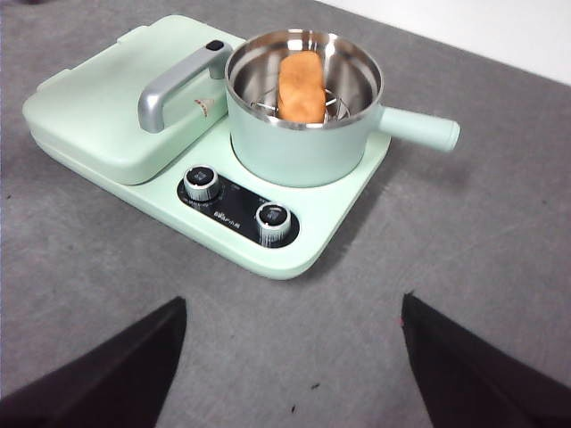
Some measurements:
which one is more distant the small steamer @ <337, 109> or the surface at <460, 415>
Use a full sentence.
When the small steamer @ <337, 109> and the surface at <460, 415> are compared by camera distance, the farther is the small steamer @ <337, 109>.
